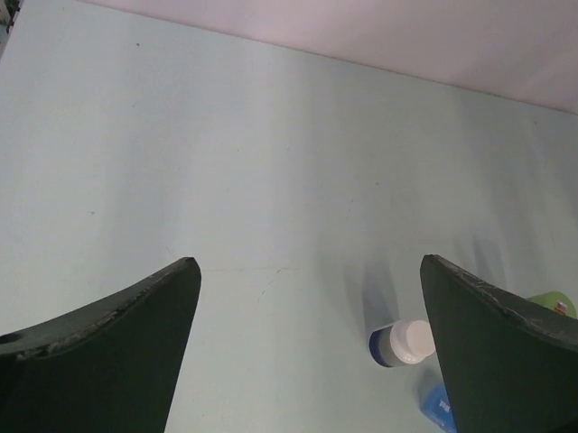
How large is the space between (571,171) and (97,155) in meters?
0.833

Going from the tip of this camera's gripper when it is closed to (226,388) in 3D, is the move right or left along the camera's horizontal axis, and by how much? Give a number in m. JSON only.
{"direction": "left", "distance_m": 0.075}

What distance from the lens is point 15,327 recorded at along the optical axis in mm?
403

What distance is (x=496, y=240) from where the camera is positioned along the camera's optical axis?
0.610 meters

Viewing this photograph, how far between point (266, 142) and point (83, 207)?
0.253 m

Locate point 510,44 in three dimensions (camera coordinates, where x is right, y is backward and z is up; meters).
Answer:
(0.389, -0.654, 0.302)

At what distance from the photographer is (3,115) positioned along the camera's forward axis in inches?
19.28

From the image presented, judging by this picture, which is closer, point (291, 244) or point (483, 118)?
point (291, 244)

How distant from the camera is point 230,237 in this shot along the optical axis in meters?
0.500

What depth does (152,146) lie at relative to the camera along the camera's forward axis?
52.2 cm

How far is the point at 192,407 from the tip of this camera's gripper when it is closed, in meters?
0.336

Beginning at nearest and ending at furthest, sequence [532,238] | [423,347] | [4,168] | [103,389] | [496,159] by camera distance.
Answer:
1. [103,389]
2. [423,347]
3. [4,168]
4. [532,238]
5. [496,159]

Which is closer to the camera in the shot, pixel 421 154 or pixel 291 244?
pixel 291 244

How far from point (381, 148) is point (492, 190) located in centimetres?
21.6

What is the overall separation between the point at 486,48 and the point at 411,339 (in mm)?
544

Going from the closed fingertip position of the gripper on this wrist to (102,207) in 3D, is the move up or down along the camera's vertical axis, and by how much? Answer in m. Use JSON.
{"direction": "up", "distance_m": 0.029}

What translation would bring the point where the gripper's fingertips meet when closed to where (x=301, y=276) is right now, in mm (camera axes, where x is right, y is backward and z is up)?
(9, -352, -58)

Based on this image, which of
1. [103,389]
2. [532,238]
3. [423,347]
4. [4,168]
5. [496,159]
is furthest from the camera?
[496,159]

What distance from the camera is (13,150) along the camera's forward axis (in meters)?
0.475

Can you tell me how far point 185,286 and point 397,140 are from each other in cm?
57.2

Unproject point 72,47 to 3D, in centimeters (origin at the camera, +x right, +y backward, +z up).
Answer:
(-29.9, -55.3, 23.5)

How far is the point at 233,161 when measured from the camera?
1.787ft

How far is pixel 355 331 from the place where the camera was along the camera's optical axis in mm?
489

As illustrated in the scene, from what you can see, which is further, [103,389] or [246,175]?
[246,175]

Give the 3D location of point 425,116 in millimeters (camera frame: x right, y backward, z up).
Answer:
(247, -685, 180)

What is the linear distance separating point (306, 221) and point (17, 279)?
334 mm

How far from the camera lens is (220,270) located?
18.83 inches
